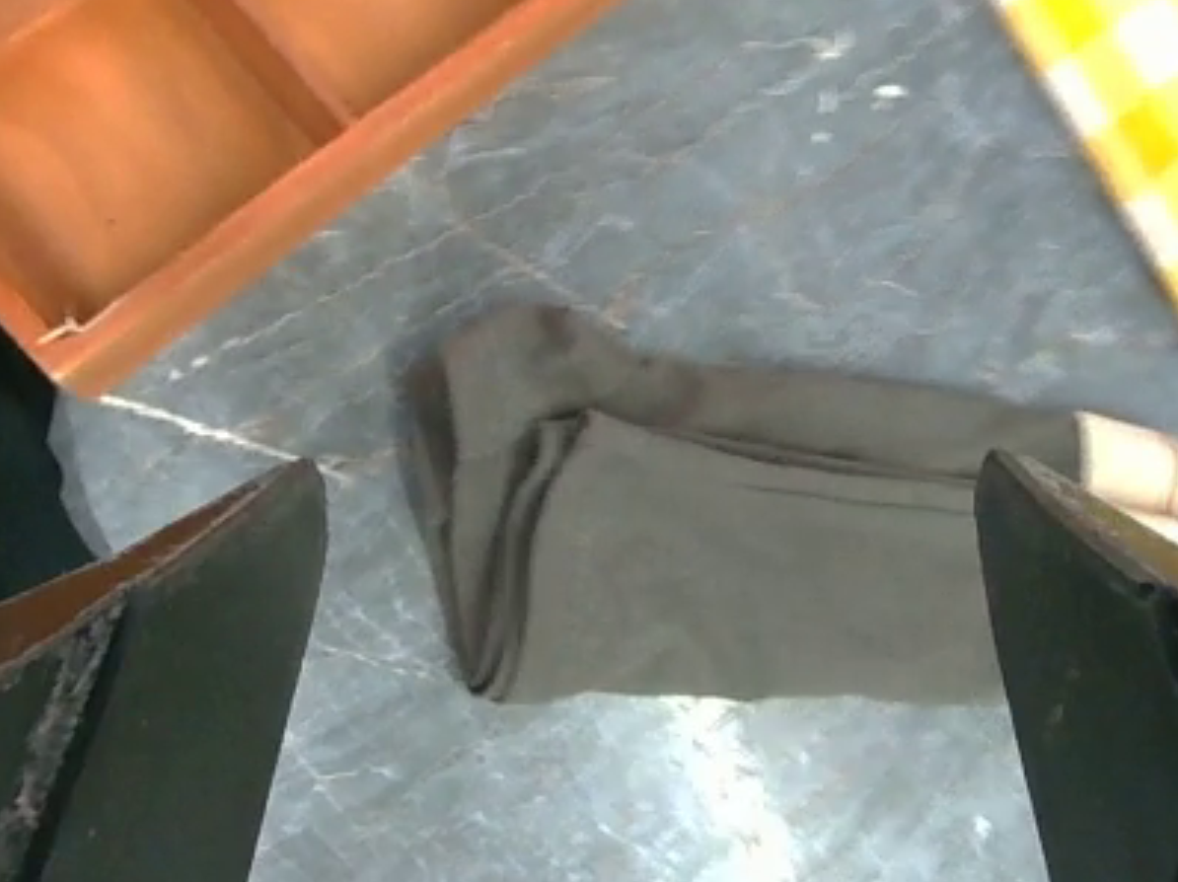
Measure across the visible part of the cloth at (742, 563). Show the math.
Actual span: about 9.5 cm
Edge pixels: (742, 695), (744, 370)
Apparent span = sqrt((744 - 742)^2 + (695 - 370)^2) = 325 px
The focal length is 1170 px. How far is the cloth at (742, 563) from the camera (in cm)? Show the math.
Distance from the camera = focal length * actual span / apparent span = 1170 * 9.5 / 325 = 34.2 cm
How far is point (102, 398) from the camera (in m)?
0.30
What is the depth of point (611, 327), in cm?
34.2
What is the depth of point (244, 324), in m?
0.31
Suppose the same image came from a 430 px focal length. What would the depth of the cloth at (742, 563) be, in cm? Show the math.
Distance from the camera = focal length * actual span / apparent span = 430 * 9.5 / 325 = 12.6 cm
